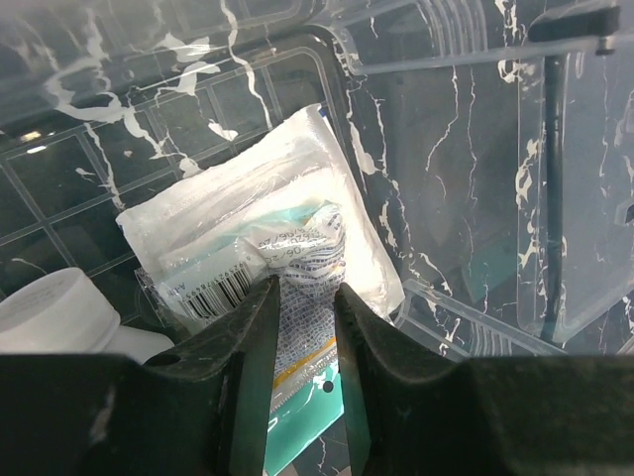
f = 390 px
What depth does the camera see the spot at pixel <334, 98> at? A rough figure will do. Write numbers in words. One hundred fifty-nine millimetres
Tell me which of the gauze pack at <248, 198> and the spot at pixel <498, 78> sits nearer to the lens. The gauze pack at <248, 198>
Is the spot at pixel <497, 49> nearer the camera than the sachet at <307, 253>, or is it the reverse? The sachet at <307, 253>
